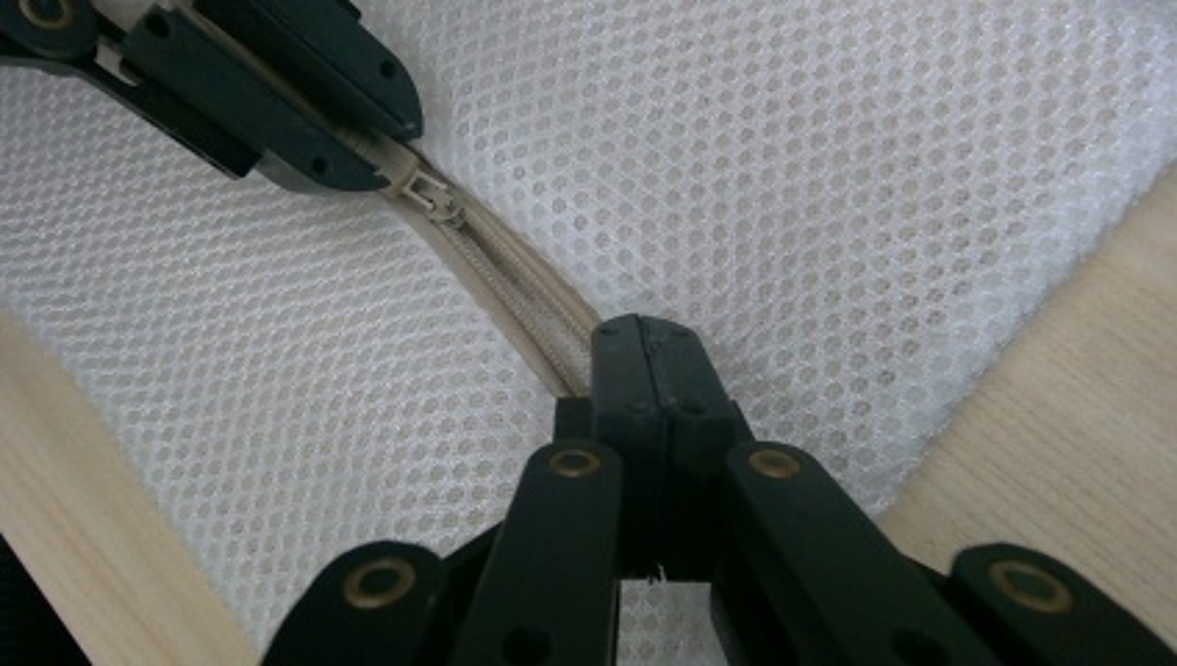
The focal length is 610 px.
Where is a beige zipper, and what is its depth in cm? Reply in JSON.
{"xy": [528, 298], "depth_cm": 12.0}
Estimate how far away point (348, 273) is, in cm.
12.8
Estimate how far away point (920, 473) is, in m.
0.10
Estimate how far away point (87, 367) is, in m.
0.14
